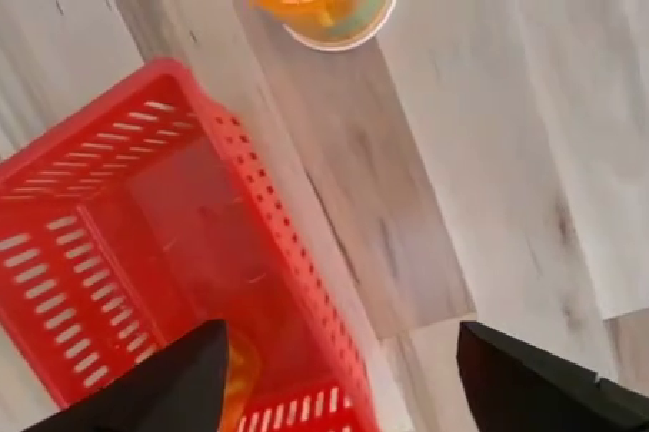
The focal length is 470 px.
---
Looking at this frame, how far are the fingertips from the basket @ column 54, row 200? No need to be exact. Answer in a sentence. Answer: The basket @ column 54, row 200 lies roughly 15 centimeters from the fingertips.
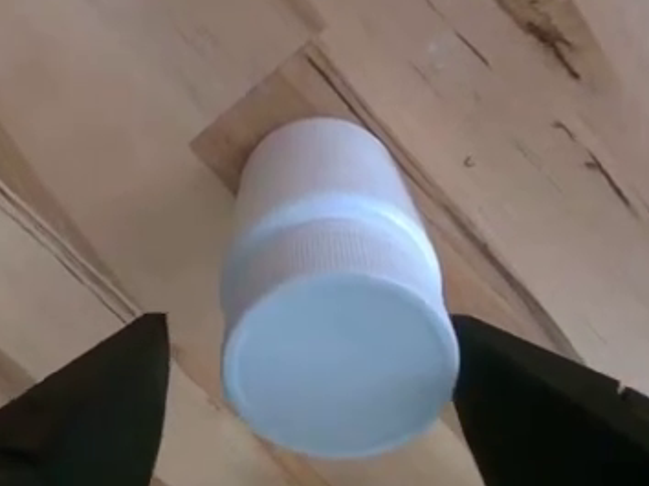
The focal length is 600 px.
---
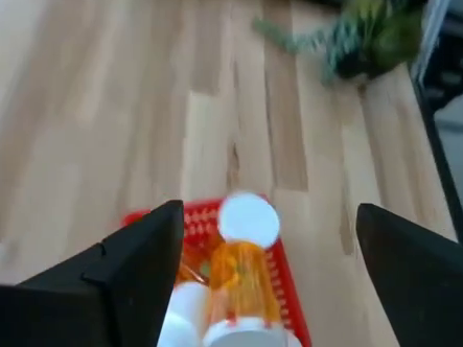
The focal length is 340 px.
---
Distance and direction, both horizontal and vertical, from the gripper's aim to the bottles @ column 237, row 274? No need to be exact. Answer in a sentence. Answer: To center the bottles @ column 237, row 274 on the tool axis, the gripper moves 1 centimeter left and 7 centimeters down.
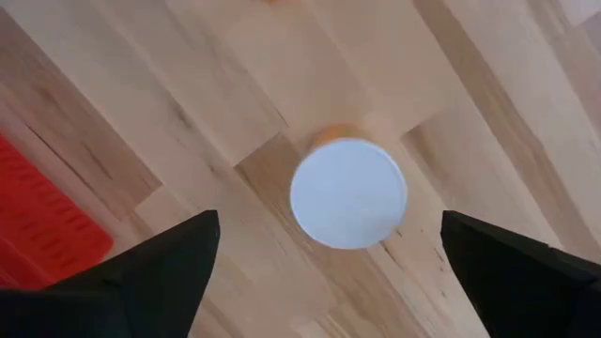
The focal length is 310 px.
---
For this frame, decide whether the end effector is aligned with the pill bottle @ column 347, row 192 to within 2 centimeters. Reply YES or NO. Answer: YES
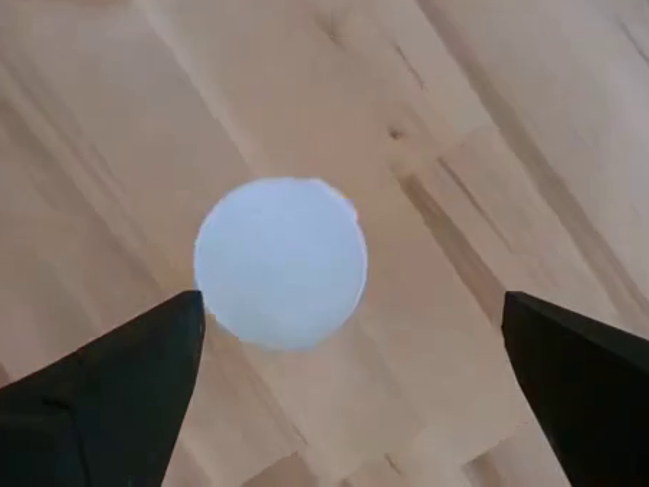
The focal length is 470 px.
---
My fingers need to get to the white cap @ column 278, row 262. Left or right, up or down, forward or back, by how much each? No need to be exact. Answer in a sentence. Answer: The three-part move needed to put the fingertips on the white cap @ column 278, row 262 is 2 centimeters left, 1 centimeter up and 1 centimeter forward.
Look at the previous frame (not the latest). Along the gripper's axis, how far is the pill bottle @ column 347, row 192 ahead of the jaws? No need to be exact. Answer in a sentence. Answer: The axial distance from the jaws to the pill bottle @ column 347, row 192 is 1 centimeter.
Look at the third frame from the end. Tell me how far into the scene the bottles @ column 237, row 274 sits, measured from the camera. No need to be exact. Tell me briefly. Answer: The depth of the bottles @ column 237, row 274 is 20 centimeters.
